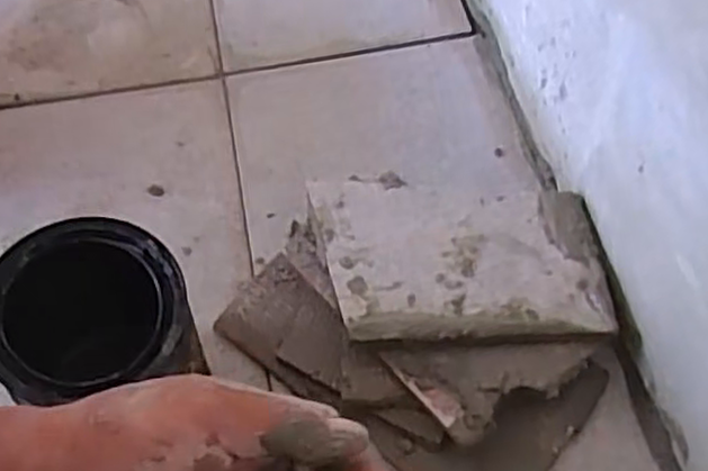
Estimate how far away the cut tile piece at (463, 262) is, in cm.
46.4
